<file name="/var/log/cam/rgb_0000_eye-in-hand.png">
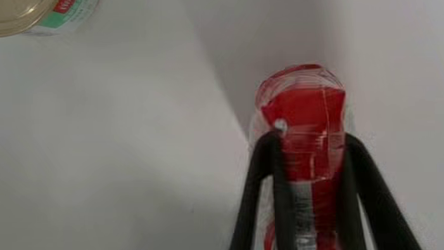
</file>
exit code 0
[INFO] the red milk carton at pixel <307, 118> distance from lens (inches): 4.2
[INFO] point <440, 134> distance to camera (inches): 6.9
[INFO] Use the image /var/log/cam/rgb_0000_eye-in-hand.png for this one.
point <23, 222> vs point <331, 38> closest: point <331, 38>
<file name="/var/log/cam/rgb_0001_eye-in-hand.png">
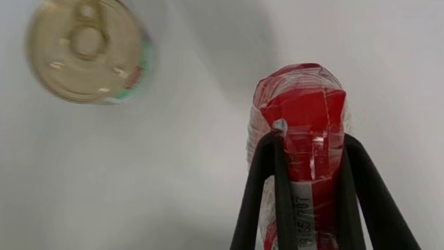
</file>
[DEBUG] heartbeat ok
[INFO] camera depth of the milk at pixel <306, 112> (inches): 4.3
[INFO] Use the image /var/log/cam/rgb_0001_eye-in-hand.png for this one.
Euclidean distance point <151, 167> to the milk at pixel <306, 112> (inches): 7.1
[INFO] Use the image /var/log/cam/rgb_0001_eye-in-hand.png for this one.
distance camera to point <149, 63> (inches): 11.0
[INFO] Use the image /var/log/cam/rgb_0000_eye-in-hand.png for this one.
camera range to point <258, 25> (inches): 7.4
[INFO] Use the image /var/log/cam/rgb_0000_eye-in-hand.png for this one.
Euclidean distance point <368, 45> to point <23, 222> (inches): 7.7
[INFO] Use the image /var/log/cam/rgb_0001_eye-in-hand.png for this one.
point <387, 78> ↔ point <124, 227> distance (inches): 7.7
